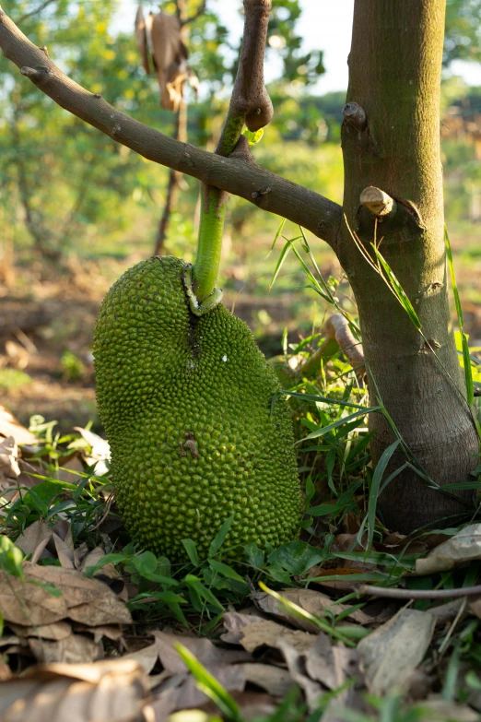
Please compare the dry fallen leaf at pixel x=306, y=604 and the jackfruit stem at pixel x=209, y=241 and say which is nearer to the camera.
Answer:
the dry fallen leaf
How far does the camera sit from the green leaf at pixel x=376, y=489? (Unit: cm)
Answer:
around 104.4 cm
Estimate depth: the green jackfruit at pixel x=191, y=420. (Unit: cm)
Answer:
around 106.7 cm
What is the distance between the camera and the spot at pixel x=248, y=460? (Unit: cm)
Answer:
around 106.2 cm
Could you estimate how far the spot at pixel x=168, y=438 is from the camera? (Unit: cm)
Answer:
around 105.9 cm
